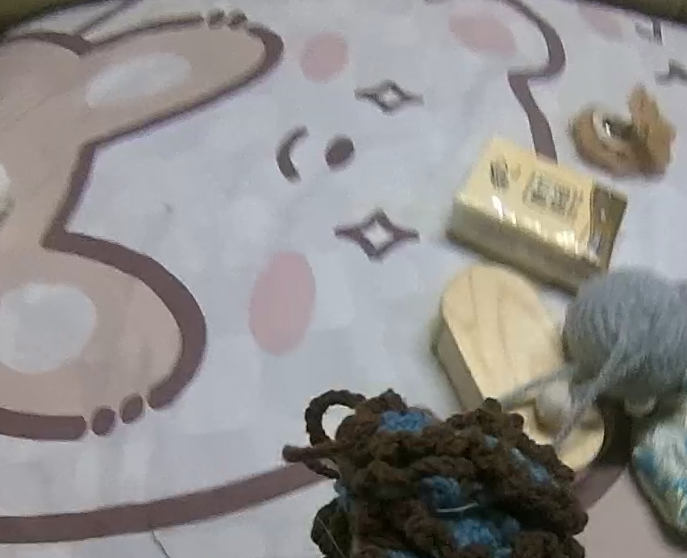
1. From this vantage point, how far off is the surface at (445, 345), in cm?
About 23.3cm.
2. depth from camera for the surface at (364, 296)
Measure in cm.
About 26.0cm.
3. distance camera the surface at (111, 523)
Measure in cm.
About 20.7cm.
4. Which sits further from the lens, the surface at (609, 357) or the surface at (13, 239)?
The surface at (13, 239).
5. What's the depth of the surface at (501, 208) in this frame, in cm?
About 25.6cm.
6. Please verify whether the lens is less than 17cm from the surface at (380, 355).
Nope.
7. What's the length of the vector from the surface at (445, 345) to the surface at (364, 296), in cm?
About 4.5cm.
8. What's the distance between the surface at (609, 357) and the surface at (111, 523), in cm?
About 19.4cm.
